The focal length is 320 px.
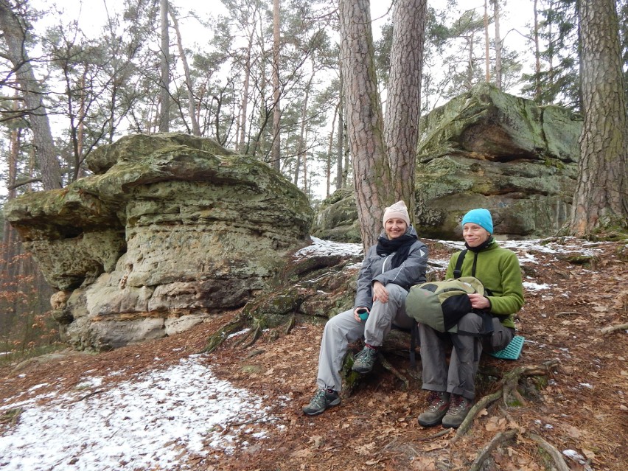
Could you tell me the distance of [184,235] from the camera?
6648 millimetres

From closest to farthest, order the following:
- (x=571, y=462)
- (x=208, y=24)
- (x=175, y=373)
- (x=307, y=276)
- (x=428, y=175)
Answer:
(x=571, y=462) < (x=175, y=373) < (x=307, y=276) < (x=428, y=175) < (x=208, y=24)

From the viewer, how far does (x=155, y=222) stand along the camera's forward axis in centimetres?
670

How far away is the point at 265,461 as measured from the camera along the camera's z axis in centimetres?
240

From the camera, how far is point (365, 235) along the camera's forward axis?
15.2 feet

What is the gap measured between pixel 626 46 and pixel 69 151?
19.8 metres

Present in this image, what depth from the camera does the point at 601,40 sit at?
19.7 ft

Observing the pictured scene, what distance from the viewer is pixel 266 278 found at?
664 centimetres

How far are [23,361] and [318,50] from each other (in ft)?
34.3

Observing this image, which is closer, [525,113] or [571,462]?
[571,462]

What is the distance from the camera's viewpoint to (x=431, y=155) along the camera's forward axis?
9.05 m

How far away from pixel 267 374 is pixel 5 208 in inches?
303

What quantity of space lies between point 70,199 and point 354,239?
673 centimetres

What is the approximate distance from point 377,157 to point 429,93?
53.3ft

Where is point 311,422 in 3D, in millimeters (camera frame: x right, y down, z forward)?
(-22, 1622, 2809)

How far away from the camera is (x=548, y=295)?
4246mm

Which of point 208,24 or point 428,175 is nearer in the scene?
point 428,175

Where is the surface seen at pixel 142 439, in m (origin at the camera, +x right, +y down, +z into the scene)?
(-1.50, 1.79, 2.84)

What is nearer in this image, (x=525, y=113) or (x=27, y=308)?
(x=525, y=113)

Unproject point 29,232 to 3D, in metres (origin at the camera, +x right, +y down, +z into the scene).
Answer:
(-6.96, -0.07, 7.94)

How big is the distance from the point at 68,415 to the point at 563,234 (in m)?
8.22

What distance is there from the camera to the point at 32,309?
1267 cm

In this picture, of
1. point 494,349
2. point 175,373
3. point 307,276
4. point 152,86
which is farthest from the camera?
point 152,86
